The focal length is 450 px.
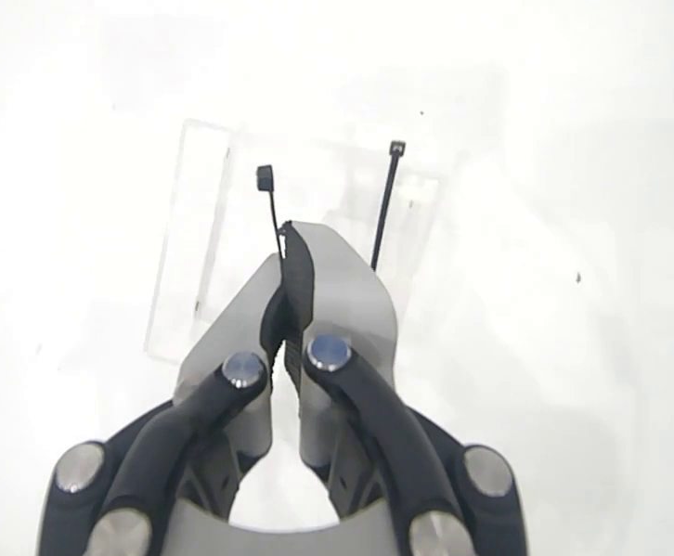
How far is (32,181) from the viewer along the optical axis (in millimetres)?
187

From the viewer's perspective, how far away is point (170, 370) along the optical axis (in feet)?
0.664

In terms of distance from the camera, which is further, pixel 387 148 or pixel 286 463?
pixel 286 463

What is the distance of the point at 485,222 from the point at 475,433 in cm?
9.3

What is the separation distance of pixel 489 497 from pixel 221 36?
0.183 metres

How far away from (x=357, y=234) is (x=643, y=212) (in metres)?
0.107

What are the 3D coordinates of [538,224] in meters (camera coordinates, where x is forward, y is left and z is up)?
(0.175, -0.079, 0.022)

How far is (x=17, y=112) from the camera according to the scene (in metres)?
0.181

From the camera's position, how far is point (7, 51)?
174 millimetres

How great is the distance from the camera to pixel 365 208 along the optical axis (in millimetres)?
179

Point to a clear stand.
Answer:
(200, 239)

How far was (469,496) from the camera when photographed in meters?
0.065

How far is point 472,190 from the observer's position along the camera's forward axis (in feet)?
0.571

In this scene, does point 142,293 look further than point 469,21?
Yes

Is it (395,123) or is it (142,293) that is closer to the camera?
(395,123)

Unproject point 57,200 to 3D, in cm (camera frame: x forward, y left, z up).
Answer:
(18.9, 13.7, 3.8)

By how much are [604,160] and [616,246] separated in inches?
1.32

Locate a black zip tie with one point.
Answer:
(271, 200)

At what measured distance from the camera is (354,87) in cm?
16.9
